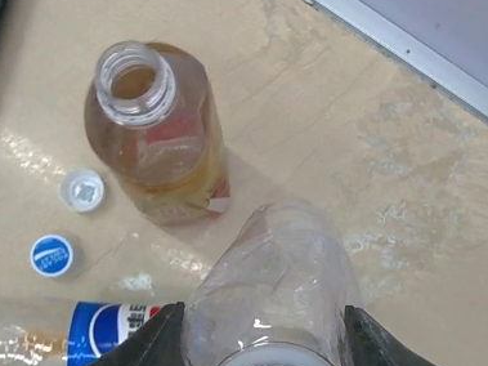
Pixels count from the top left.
<question>Any idea how wide the blue cap at (x=52, y=251) is (mm)? Tell me briefly.</question>
<answer>The blue cap at (x=52, y=251): about 28 mm.</answer>
<question>depth from camera for the white cap at (x=84, y=187)
I need it in mm. Answer in a sentence.</question>
<answer>The depth is 357 mm.</answer>
